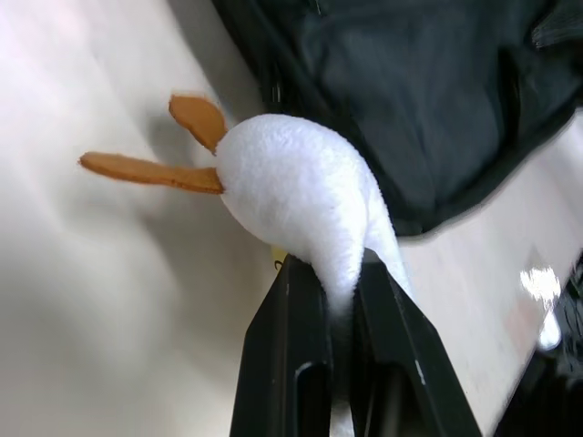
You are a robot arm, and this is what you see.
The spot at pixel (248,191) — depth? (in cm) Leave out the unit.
8.1

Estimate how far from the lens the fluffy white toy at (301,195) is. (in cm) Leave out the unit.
7.4

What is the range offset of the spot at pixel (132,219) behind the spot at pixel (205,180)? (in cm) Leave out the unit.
2.2

